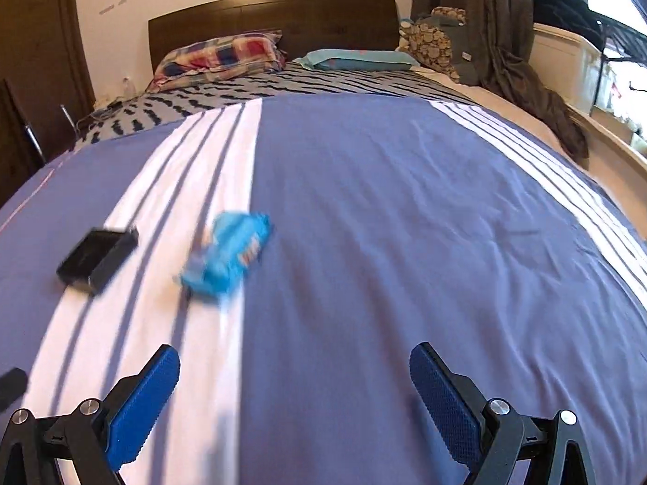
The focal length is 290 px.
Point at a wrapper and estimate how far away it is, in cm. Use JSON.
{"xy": [225, 253], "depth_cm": 20.6}
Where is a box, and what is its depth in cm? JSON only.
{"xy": [97, 260], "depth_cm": 22.5}
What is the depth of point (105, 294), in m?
0.221
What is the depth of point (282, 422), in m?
0.137
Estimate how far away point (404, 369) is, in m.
0.150
